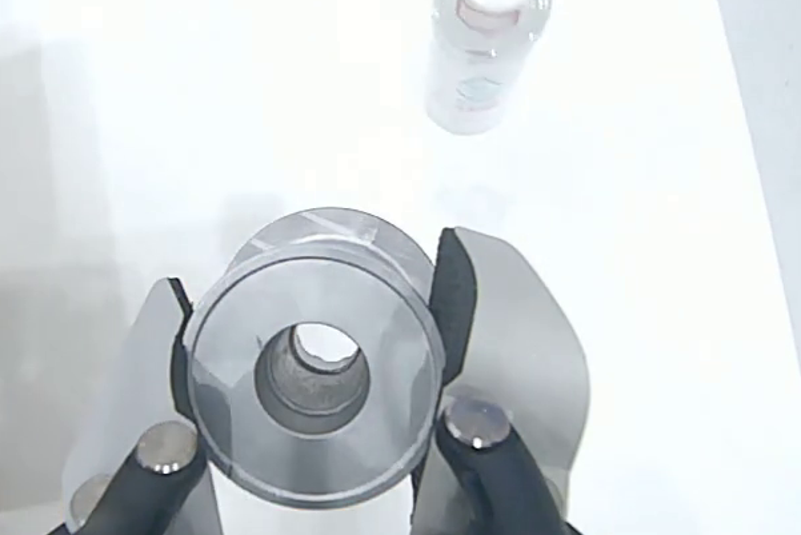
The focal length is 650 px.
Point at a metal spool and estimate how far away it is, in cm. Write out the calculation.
Pixel: (307, 384)
Edges: (188, 367), (442, 349)
Span in the image = sqrt((442 - 188)**2 + (367 - 349)**2) = 255 px
True span ~ 4.1 cm
Distance from the camera = focal length * true span / span in the image = 650 * 4.1 / 255 = 10.5 cm
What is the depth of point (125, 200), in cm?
32.2
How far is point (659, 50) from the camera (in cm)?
29.1
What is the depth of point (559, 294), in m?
0.29
